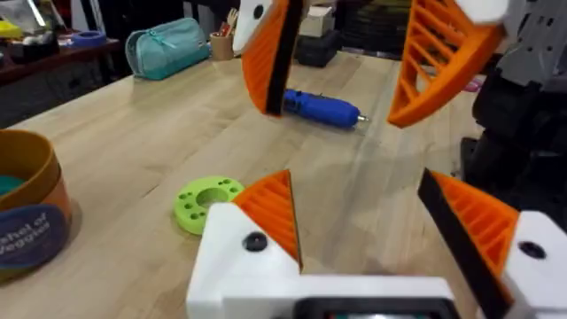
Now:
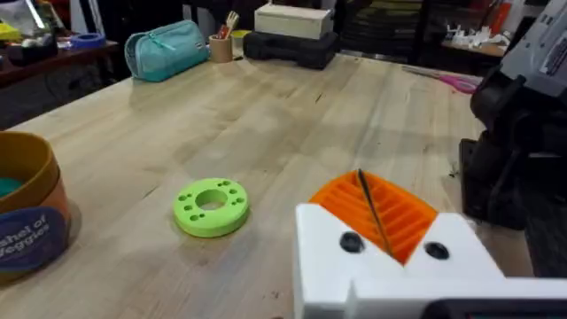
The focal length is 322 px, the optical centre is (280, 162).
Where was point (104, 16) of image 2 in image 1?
[104, 13]
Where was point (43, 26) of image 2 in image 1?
[44, 23]
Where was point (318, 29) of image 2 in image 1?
[319, 27]
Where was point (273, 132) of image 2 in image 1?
[273, 130]
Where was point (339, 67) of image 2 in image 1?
[341, 65]
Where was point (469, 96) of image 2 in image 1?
[473, 94]
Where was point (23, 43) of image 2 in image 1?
[24, 41]
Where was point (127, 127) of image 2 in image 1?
[127, 125]
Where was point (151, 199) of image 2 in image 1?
[152, 197]
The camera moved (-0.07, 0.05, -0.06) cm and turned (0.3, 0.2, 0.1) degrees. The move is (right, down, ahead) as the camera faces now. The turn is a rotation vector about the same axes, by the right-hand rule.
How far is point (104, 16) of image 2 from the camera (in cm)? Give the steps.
Same point in image 1: (104, 13)
Lens distortion: small
Without the rotation = (104, 13) rotated by (-0.3, -0.2, -0.1) degrees = (103, 15)
Parallax in x = 103 - 104 = -1 px, too small to triangulate
Depth ≈ 190.0 cm
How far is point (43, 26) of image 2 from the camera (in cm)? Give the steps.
Same point in image 1: (44, 23)
Lens distortion: small
Without the rotation = (44, 23) rotated by (-0.3, -0.2, -0.1) degrees = (43, 25)
Parallax in y = 25 - 26 = -1 px, too small to triangulate
Depth ≈ 126.3 cm
